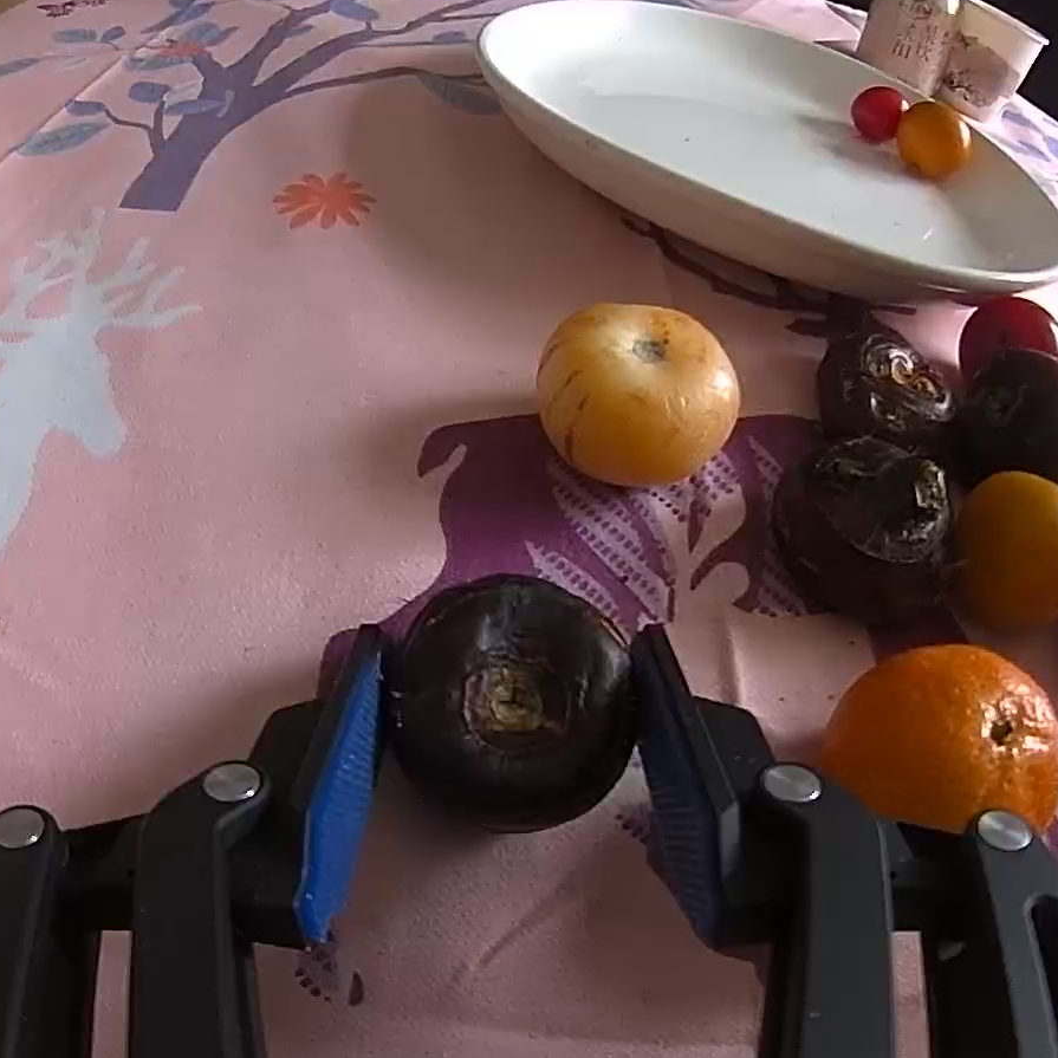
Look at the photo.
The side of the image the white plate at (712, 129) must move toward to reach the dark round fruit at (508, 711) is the left.
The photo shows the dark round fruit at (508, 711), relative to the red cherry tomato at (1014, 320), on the left.
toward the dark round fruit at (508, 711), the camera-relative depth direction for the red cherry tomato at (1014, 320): closer
